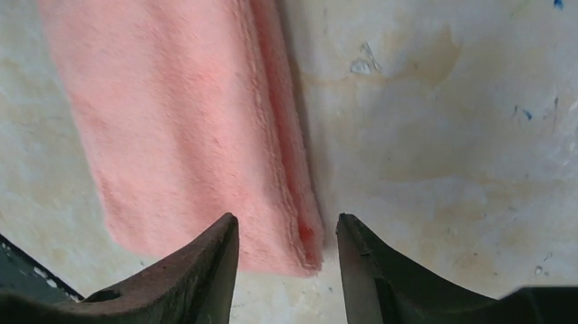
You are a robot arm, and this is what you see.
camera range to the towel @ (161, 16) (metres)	0.161
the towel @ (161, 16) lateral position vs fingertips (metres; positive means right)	-0.054
